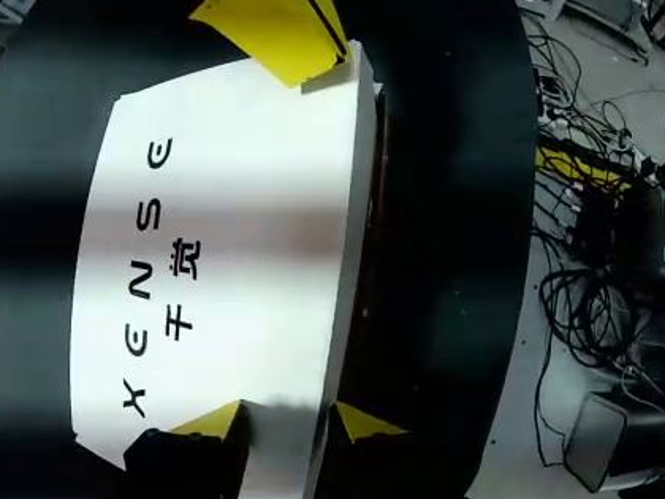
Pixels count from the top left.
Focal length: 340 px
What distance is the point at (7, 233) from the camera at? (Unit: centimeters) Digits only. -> 19.8
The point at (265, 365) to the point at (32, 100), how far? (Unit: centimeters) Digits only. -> 37.4
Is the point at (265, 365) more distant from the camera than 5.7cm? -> Yes
